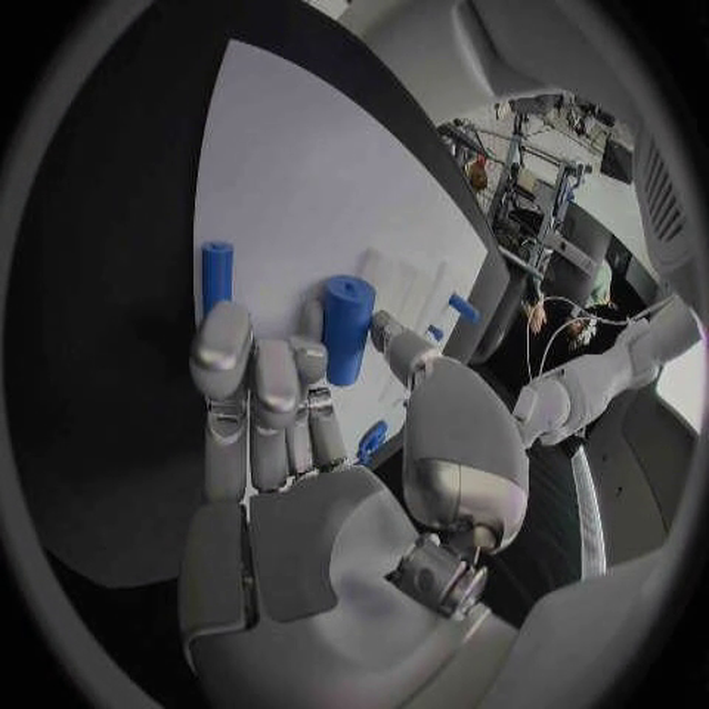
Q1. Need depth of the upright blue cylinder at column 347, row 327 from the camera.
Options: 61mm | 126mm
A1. 126mm

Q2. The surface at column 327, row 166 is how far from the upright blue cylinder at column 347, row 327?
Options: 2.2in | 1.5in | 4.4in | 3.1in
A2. 3.1in

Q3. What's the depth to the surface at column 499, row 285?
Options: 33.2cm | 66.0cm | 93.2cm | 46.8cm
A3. 46.8cm

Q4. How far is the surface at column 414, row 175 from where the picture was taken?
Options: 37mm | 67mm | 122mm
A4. 122mm

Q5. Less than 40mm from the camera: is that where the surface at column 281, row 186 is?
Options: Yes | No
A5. No

